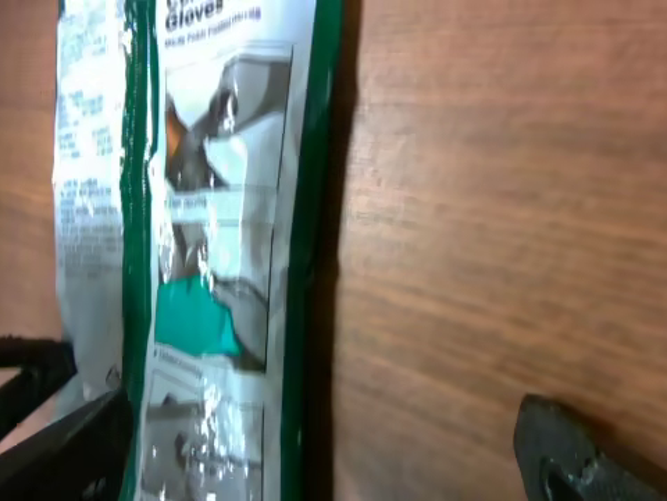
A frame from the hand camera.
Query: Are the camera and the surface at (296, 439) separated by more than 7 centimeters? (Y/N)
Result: Y
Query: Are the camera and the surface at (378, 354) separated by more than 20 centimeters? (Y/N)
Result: N
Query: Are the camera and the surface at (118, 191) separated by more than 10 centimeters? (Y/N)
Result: Y
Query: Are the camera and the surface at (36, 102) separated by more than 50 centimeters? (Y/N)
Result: N
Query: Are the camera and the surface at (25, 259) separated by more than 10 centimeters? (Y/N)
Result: Y
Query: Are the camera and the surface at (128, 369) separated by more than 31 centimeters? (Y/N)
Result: N
